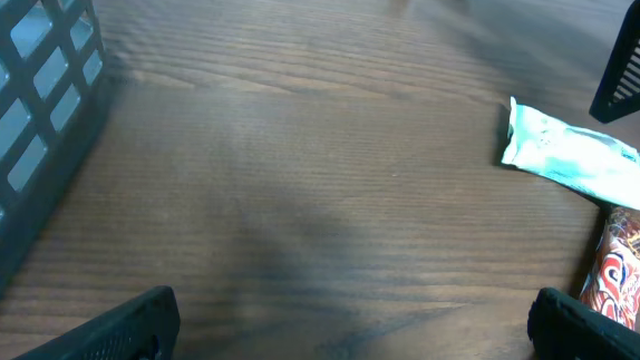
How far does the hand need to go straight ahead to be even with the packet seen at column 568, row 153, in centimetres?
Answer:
20.8 cm.
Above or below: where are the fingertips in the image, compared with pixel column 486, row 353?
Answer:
Above.
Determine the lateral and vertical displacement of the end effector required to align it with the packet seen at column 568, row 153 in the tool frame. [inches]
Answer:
Right: 7.1 in, down: 1.5 in.
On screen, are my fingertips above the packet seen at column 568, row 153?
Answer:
No.
